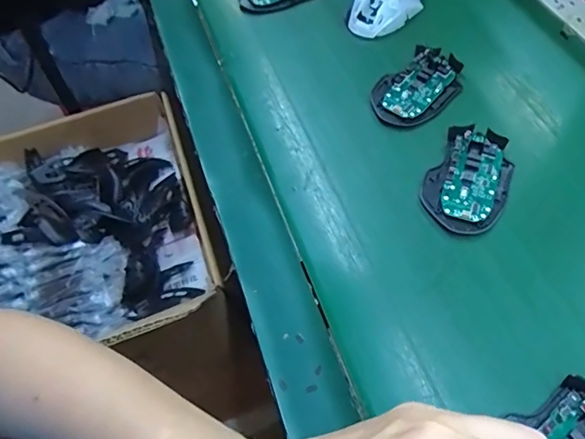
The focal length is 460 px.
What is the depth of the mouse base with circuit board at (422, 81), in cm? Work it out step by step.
Edge pixels: (380, 121), (453, 54)
Real span ≈ 10.4 cm
Apparent span = sqrt((453 - 380)^2 + (121 - 54)^2) = 99 px
Depth = focal length * real span / apparent span = 460 * 10.4 / 99 = 48.3 cm
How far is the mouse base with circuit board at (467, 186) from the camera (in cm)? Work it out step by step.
Edge pixels: (493, 131), (444, 229)
Real span ≈ 10.0 cm
Apparent span = sqrt((493 - 444)^2 + (229 - 131)^2) = 110 px
Depth = focal length * real span / apparent span = 460 * 10.0 / 110 = 41.8 cm
